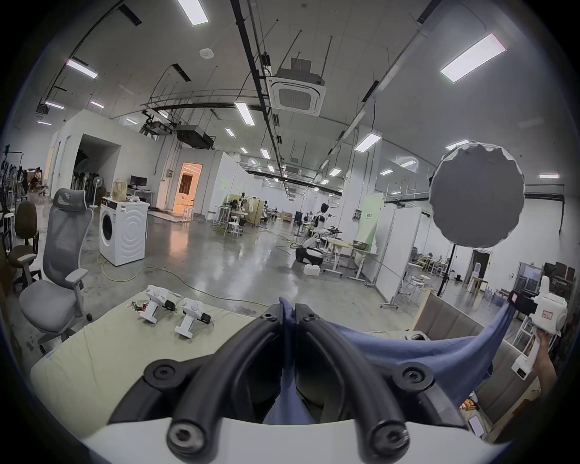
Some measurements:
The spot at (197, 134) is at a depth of 4.93 m.
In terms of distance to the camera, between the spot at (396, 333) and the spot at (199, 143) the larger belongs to the spot at (199, 143).
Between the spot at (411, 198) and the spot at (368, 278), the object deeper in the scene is the spot at (411, 198).
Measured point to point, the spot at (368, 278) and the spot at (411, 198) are 5.58 m apart.
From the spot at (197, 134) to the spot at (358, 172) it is 5.98 m.
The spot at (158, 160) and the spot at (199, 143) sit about 1.84 m from each other.
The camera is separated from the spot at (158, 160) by 5.07 m.
